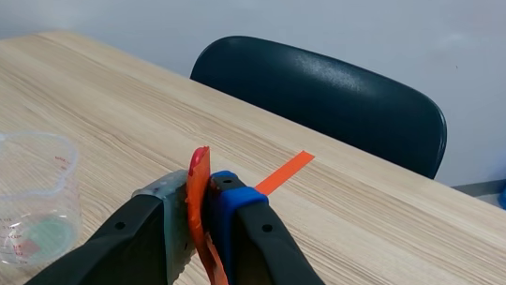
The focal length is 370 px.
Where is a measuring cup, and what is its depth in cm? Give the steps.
Pixel: (13, 184)
Edge pixels: (10, 133), (10, 263)
Size in pixels = 263 − 133 = 130 px
Physical size ≈ 11.0 cm
Depth = focal length × physical size ÷ size in pixels = 370 × 11.0 ÷ 130 = 31.3 cm
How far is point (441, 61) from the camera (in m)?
1.149
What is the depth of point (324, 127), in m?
0.585
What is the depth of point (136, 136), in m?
0.493
